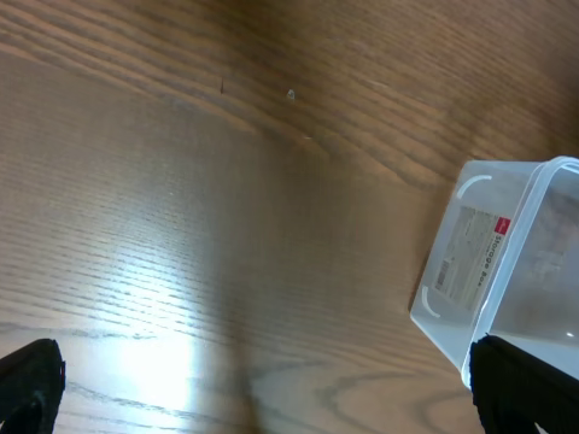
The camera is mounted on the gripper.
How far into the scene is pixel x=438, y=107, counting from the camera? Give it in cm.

34.6 cm or so.

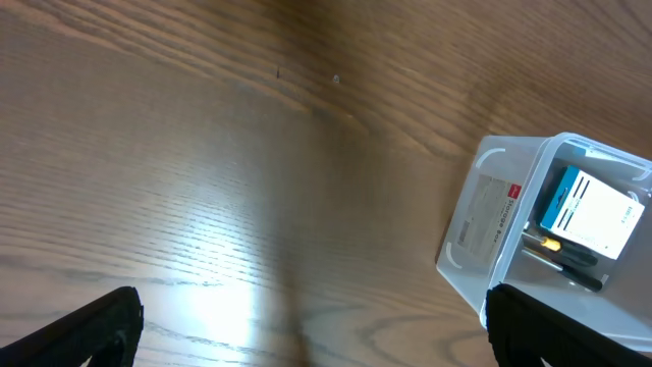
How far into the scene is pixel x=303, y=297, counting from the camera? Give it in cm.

35.1 cm or so.

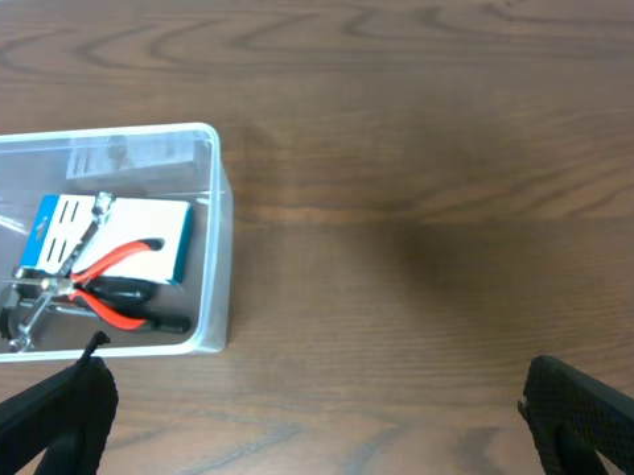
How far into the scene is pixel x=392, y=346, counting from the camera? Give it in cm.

37.0 cm or so.

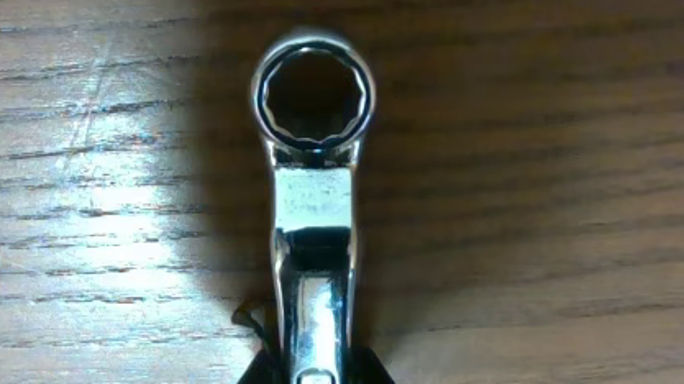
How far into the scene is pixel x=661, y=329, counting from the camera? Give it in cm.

9.6 cm or so.

